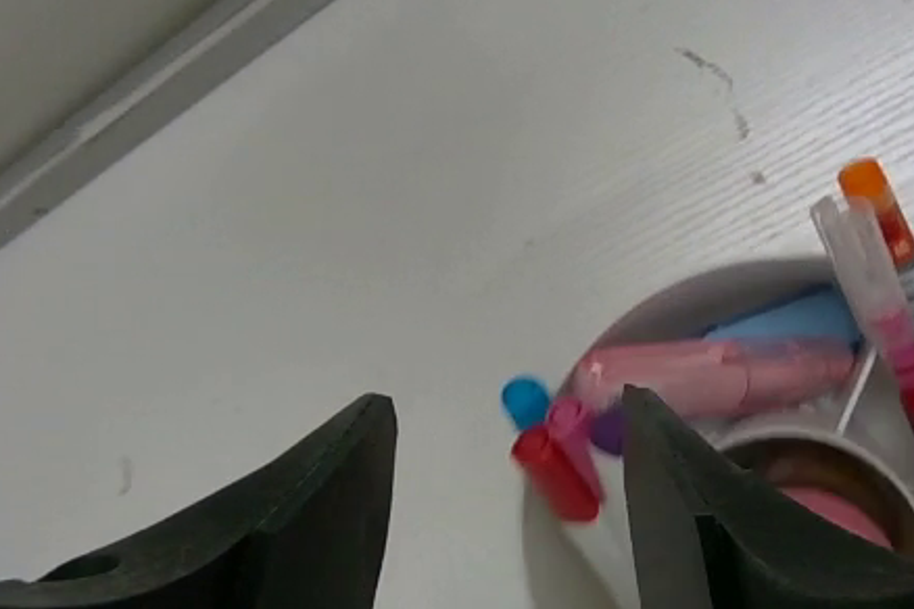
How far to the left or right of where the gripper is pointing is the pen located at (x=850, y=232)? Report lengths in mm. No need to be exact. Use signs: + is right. +74
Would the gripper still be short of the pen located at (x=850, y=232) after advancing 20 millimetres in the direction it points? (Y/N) Y
